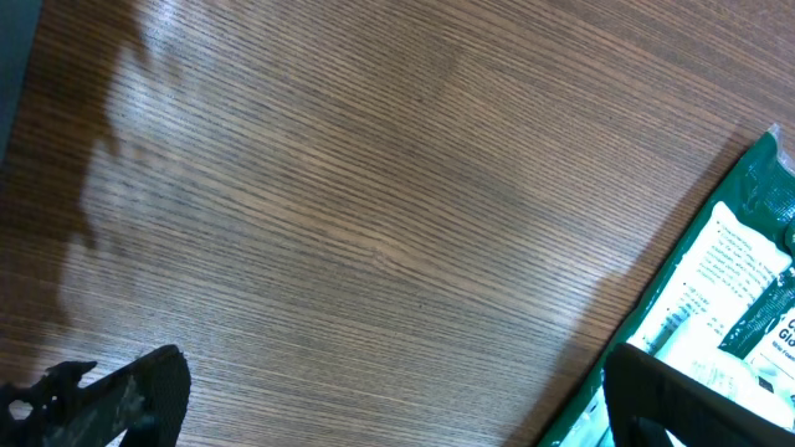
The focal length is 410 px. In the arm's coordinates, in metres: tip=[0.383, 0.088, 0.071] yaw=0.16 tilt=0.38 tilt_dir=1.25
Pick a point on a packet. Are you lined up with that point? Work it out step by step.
Packet: at (729, 260)
Spot straight below the gripper: (362, 279)
Offset right in the picture ~ 0.182 m
Offset up in the picture ~ 0.006 m
Picture right, in the arm's axes = (cos(yaw), sin(yaw)) = (cos(0.16), sin(0.16)) = (0.987, 0.159)
Picture up, in the arm's axes = (-sin(yaw), cos(yaw)) = (-0.159, 0.987)
Move = offset right * picture right + offset up * picture up = 0.182 * (0.987, 0.159) + 0.006 * (-0.159, 0.987) = (0.179, 0.035) m
Goal = tip + move = (0.383, 0.088) + (0.179, 0.035) = (0.562, 0.123) m
Distance to move = sqrt(0.179**2 + 0.035**2) = 0.182 m
Lined up (within 0.02 m)? 0.182 >= 0.02, so no
